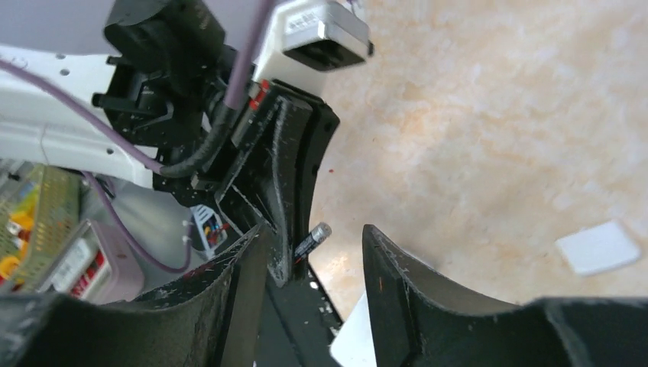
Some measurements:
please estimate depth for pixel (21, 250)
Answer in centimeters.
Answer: 63.3 centimeters.
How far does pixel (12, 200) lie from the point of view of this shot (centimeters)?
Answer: 74.5 centimeters.
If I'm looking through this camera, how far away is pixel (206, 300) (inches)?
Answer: 2.8 inches.
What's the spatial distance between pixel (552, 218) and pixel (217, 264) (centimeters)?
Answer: 32.2 centimeters.
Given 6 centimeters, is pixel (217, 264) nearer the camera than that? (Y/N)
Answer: N.
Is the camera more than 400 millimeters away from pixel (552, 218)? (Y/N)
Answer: N.
